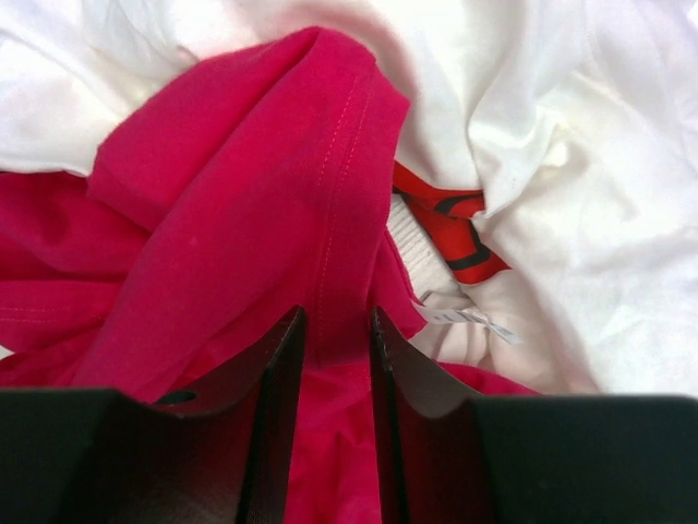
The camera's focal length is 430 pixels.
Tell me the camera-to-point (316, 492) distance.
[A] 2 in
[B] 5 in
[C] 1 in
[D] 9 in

D

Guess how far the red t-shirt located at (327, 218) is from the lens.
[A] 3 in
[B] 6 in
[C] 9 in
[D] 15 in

B

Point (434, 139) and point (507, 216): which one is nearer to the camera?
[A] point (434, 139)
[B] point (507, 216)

A

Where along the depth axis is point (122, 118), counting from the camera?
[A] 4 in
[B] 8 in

B

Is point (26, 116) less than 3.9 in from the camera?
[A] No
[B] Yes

A

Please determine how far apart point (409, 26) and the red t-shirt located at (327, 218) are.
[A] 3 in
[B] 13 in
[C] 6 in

A

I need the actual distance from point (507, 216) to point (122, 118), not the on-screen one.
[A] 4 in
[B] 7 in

B

